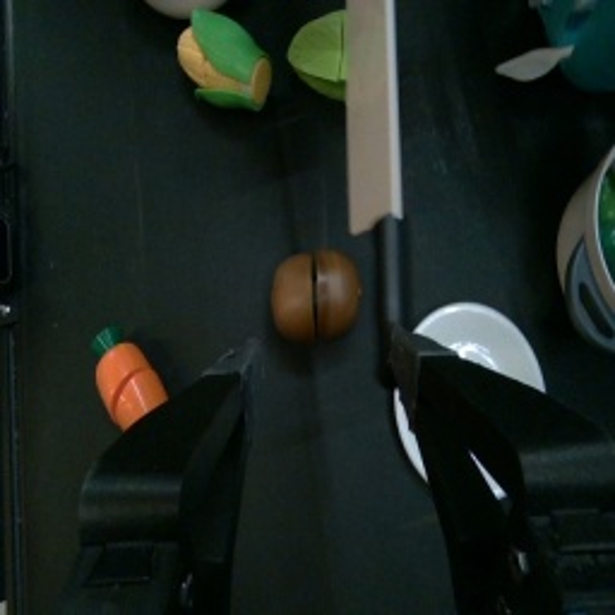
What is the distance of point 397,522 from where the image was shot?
0.852 ft

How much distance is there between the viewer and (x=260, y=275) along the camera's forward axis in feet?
0.976

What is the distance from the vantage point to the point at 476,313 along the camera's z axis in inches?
11.00

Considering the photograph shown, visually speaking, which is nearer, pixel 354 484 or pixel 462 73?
pixel 354 484

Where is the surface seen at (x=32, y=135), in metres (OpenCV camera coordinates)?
(-0.247, -0.113, 0.332)

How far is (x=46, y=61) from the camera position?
348 mm

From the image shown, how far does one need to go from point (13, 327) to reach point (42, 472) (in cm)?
9.1

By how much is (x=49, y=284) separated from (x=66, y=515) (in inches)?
5.35

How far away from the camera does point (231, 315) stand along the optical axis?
0.293 metres

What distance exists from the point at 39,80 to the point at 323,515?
379 millimetres

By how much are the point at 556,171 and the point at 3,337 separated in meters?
0.456

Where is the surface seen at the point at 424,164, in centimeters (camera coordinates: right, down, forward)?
(9.5, -8.8, 31.2)

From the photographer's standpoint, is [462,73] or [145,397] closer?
[145,397]

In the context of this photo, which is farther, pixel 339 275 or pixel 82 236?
pixel 82 236

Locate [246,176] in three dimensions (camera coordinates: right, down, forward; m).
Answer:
(-0.053, -0.080, 0.314)

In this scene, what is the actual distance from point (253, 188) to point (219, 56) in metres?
0.081

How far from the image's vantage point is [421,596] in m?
0.250

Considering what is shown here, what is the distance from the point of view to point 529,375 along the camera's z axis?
27.0 cm

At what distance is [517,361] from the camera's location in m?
0.272

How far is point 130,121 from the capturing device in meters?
0.331

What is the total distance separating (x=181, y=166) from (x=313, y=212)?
0.117 m
